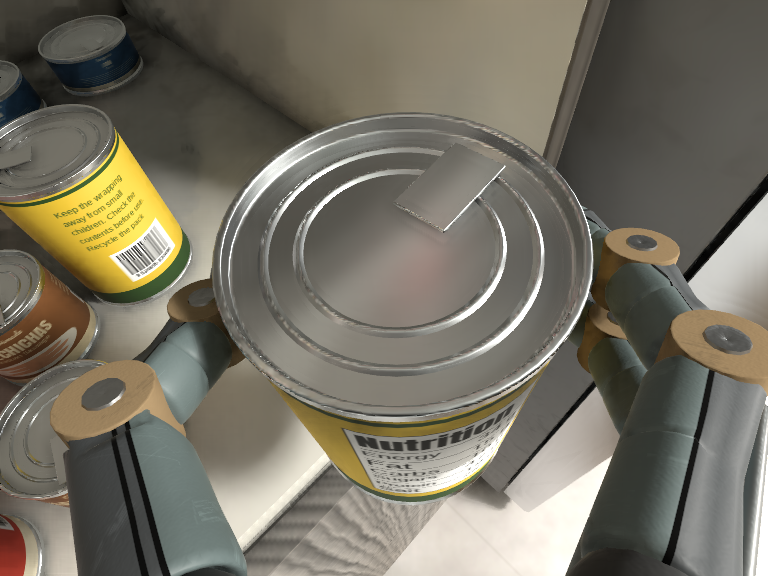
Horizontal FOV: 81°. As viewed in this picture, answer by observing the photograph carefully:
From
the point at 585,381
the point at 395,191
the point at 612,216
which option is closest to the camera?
the point at 395,191

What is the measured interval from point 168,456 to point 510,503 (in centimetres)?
113.7

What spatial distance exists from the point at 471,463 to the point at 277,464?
162 millimetres

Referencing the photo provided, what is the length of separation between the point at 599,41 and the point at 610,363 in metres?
0.234

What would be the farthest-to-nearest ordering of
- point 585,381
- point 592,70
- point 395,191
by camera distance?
point 585,381, point 592,70, point 395,191

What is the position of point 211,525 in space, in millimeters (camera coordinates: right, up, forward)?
(-23, -32, 61)

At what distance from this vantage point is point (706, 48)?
0.220m

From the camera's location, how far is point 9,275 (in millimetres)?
270

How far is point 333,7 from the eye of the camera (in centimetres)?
28.5

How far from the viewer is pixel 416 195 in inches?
3.92

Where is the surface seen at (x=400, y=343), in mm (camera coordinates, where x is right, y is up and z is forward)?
(3, -10, 83)

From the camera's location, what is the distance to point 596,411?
506 millimetres

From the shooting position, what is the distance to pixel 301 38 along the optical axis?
33.1 cm

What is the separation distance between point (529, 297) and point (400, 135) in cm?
5.4

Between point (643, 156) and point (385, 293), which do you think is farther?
point (643, 156)

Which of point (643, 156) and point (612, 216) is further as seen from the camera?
point (612, 216)

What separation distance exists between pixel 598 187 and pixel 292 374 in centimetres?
30.0

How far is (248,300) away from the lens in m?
0.090

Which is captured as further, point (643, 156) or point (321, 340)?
point (643, 156)

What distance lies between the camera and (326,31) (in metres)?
0.305

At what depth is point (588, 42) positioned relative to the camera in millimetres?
195

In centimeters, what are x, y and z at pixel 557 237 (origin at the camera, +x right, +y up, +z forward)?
(3.6, 1.0, 9.3)

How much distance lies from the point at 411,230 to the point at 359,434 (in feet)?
0.141
